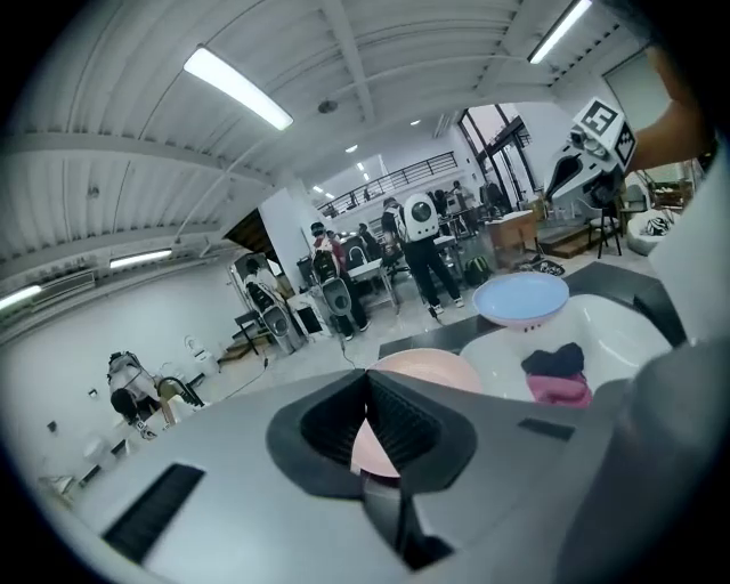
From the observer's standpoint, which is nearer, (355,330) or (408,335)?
(408,335)

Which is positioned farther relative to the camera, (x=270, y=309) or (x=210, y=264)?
(x=210, y=264)

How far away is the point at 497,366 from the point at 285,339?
2.699 m

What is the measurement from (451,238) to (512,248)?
3.043ft

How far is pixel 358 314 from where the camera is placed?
90.15 inches

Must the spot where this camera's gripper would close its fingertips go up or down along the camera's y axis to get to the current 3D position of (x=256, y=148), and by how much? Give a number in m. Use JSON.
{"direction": "up", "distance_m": 1.870}

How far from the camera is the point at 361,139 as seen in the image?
2116 mm

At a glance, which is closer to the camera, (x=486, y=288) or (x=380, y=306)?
(x=486, y=288)

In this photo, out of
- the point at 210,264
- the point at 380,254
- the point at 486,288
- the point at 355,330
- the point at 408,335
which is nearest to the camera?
the point at 486,288

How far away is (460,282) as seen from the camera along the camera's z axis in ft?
7.618

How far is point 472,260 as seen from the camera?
2082mm

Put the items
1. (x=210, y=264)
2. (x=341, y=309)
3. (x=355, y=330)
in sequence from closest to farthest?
1. (x=341, y=309)
2. (x=355, y=330)
3. (x=210, y=264)

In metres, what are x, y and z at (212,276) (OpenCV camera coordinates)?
(-4.072, -0.273, 3.737)

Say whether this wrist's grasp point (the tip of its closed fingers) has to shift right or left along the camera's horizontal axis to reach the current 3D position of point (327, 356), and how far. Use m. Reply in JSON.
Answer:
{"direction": "left", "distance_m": 0.458}

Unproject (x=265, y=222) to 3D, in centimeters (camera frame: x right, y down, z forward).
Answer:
(-183.9, -118.5, 282.8)

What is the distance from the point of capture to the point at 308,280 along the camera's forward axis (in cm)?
302.1

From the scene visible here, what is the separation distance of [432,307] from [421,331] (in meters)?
0.385

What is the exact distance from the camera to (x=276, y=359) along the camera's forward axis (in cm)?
242.0

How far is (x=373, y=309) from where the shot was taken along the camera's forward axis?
2929 mm

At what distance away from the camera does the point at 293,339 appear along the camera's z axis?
8.266 ft

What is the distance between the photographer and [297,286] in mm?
3082

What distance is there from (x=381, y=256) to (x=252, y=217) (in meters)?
2.831

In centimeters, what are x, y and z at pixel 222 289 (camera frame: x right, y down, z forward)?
(-389.8, 6.7, 396.4)

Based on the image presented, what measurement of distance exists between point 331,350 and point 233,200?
307.3cm

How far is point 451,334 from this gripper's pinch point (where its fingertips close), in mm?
360

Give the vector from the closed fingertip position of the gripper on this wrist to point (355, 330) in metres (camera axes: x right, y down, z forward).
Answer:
(-0.140, 0.574, 2.322)

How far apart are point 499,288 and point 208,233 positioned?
423.2 cm
